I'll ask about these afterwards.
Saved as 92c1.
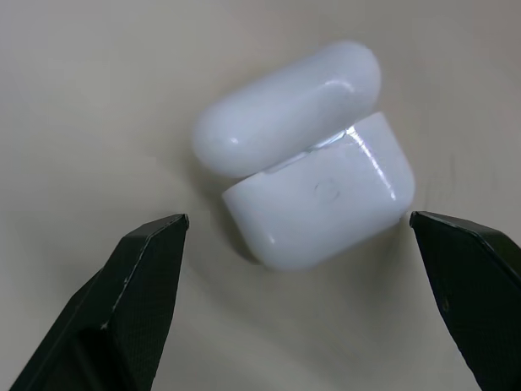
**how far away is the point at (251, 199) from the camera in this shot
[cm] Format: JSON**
{"result_cm": 9.1}

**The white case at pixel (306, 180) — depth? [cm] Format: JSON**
{"result_cm": 9.0}

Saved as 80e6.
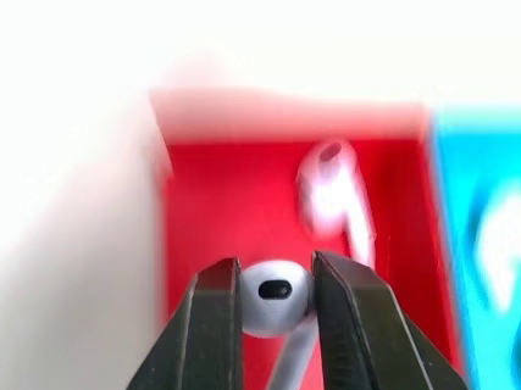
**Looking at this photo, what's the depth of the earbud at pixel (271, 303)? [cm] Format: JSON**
{"result_cm": 9.3}

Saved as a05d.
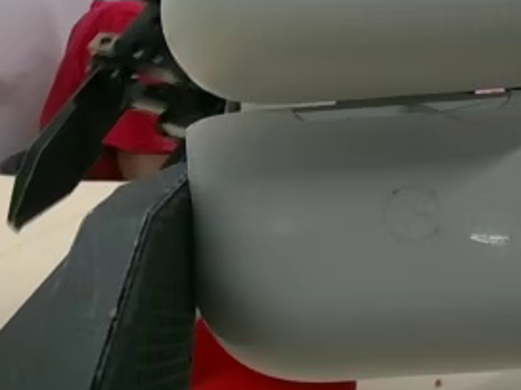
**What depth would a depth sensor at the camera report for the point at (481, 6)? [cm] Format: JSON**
{"result_cm": 7.5}

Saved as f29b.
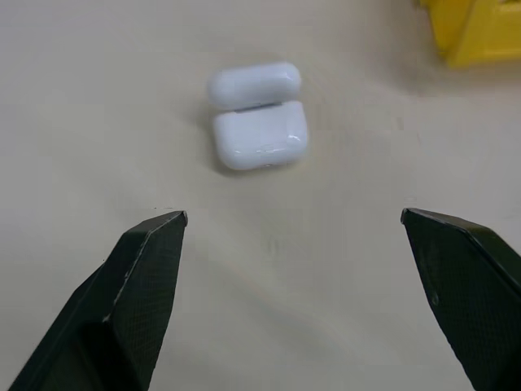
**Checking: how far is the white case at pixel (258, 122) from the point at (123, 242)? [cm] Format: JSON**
{"result_cm": 12.5}

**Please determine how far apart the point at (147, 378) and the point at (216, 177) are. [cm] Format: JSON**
{"result_cm": 12.8}

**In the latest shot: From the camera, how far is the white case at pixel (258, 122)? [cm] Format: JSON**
{"result_cm": 18.1}

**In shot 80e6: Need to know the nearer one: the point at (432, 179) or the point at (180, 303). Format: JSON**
{"result": "point at (180, 303)"}

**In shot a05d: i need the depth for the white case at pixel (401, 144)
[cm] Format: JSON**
{"result_cm": 8.4}

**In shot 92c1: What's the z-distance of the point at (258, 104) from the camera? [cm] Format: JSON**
{"result_cm": 8.5}

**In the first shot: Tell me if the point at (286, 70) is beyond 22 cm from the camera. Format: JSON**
{"result": false}

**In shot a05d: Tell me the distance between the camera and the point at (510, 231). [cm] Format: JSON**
{"result_cm": 8.2}

